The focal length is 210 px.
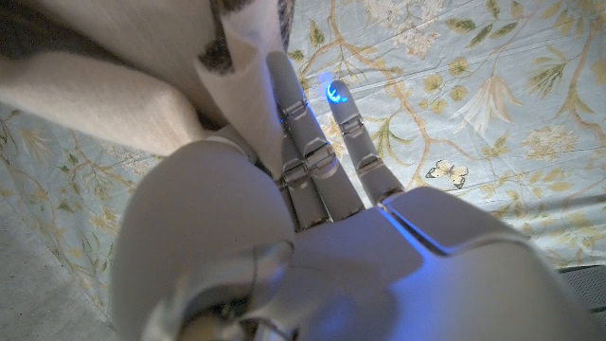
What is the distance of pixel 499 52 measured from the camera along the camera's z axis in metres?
0.383

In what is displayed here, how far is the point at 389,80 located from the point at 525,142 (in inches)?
11.90

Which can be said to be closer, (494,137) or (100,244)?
(494,137)

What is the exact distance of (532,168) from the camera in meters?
0.442

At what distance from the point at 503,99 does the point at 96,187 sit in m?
0.987

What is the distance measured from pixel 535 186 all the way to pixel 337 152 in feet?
1.398

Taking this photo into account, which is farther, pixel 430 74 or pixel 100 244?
pixel 100 244

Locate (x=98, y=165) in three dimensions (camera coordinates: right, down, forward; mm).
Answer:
(-529, -25, 559)

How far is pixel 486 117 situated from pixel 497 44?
0.394ft

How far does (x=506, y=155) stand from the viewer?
440 mm

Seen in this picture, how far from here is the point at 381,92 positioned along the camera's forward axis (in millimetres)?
425

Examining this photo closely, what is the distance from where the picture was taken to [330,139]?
47.0 centimetres

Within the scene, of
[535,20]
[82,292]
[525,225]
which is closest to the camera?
[535,20]

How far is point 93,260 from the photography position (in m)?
0.694

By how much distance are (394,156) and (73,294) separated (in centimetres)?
113.7

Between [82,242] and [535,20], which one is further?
[82,242]

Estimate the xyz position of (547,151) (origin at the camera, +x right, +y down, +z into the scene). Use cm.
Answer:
(50.5, -4.5, 42.8)

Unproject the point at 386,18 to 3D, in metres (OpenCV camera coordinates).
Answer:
(0.161, -0.263, 0.385)

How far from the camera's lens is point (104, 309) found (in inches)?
30.69

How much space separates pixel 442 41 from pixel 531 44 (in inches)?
5.90

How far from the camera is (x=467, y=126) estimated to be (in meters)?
0.429

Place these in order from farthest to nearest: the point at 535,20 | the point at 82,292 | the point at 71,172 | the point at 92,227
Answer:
1. the point at 82,292
2. the point at 92,227
3. the point at 71,172
4. the point at 535,20

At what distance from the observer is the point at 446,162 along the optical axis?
1.502 feet
